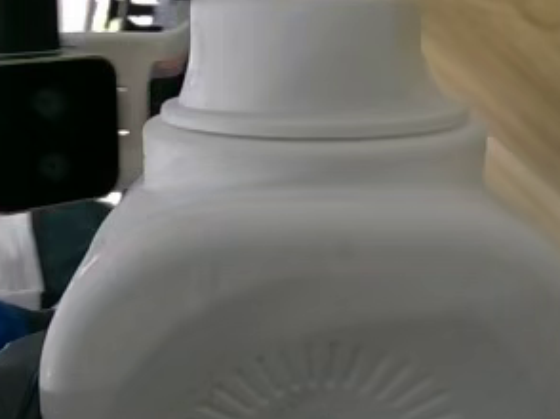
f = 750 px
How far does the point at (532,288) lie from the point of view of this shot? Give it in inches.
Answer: 2.7 inches.
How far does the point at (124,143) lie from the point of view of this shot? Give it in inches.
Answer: 8.6 inches.
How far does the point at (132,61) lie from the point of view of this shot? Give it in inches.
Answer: 8.5 inches.
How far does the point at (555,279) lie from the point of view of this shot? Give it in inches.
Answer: 2.7 inches.
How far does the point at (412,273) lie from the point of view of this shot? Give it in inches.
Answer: 2.7 inches.
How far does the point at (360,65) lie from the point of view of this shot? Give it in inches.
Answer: 2.9 inches.
